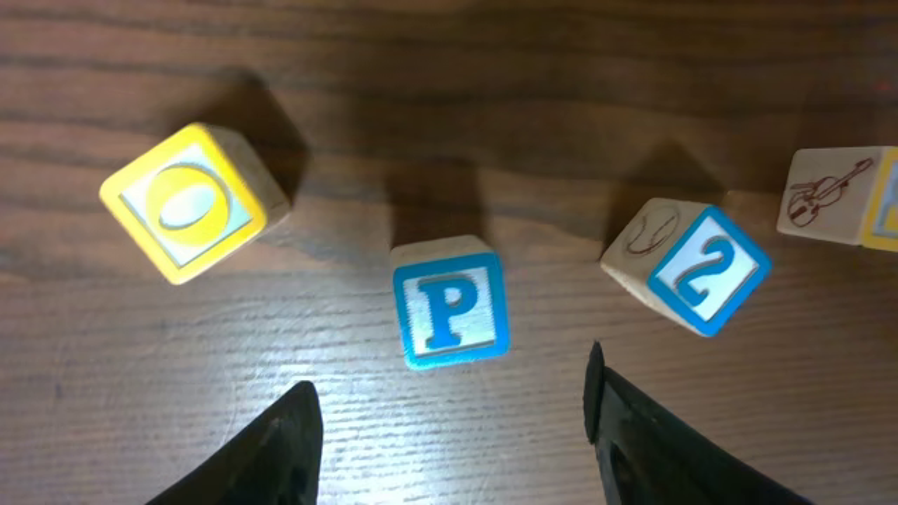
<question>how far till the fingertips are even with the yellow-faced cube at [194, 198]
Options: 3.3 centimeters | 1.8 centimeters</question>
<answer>3.3 centimeters</answer>
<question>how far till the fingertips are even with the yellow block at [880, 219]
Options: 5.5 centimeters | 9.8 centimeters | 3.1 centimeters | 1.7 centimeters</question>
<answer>5.5 centimeters</answer>
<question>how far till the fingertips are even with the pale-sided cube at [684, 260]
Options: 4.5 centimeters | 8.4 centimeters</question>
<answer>4.5 centimeters</answer>
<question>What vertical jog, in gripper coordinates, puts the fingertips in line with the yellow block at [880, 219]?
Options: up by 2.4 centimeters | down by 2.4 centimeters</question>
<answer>up by 2.4 centimeters</answer>
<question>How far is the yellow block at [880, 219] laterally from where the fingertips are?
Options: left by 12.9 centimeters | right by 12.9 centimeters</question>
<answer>right by 12.9 centimeters</answer>
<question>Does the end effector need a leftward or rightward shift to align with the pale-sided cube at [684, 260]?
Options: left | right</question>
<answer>right</answer>
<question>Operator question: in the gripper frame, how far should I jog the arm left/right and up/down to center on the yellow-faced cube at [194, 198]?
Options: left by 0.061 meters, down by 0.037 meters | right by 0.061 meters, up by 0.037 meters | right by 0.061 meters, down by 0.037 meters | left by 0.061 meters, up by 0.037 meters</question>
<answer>left by 0.061 meters, up by 0.037 meters</answer>
